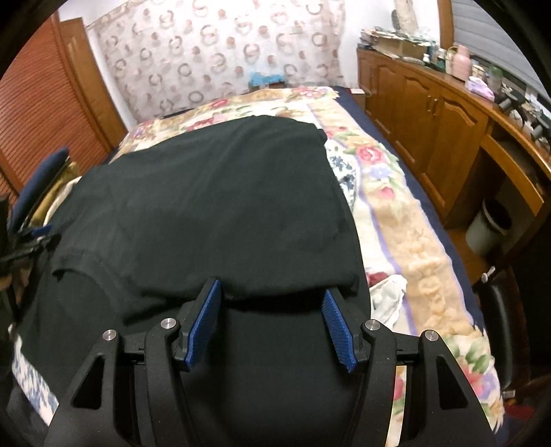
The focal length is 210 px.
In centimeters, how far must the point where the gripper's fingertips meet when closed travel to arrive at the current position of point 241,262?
2.5

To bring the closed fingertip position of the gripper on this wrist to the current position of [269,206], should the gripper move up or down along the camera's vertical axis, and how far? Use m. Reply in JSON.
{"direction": "up", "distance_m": 0.053}

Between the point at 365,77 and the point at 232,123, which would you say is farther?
the point at 365,77

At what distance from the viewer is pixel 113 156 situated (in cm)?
98.3

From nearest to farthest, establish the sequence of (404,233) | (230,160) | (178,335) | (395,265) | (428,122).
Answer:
(178,335), (230,160), (395,265), (404,233), (428,122)

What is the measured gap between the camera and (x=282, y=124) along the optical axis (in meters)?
0.233

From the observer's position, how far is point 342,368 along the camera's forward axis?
88mm

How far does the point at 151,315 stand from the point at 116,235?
0.351ft

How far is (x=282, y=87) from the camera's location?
4.780 ft

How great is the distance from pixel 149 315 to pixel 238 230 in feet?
0.313

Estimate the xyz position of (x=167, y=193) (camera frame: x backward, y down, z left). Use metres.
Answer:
(-0.197, -0.035, 0.105)

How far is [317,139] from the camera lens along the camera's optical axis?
0.210 meters

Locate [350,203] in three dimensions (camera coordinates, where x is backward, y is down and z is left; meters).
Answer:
(-0.468, -0.058, -0.187)

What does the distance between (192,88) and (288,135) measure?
2004mm

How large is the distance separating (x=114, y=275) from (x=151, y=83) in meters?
2.224

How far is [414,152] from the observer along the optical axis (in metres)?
1.065

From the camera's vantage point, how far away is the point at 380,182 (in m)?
0.531

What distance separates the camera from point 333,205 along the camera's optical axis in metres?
0.154

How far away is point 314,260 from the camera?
4.93 inches

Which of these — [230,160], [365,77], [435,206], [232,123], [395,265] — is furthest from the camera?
[365,77]

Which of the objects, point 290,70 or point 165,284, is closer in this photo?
point 165,284

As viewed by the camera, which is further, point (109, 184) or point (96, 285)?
point (109, 184)

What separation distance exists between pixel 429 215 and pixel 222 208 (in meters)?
0.537

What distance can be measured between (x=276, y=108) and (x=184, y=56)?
1.276 metres

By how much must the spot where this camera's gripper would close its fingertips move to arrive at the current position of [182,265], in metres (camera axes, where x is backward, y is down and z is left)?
(-0.014, -0.009, 0.064)

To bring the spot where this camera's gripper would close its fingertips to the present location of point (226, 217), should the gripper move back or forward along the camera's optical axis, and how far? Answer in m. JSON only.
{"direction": "forward", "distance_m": 0.031}

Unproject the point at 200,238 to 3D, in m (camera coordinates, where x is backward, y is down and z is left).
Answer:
(-0.155, 0.008, 0.052)
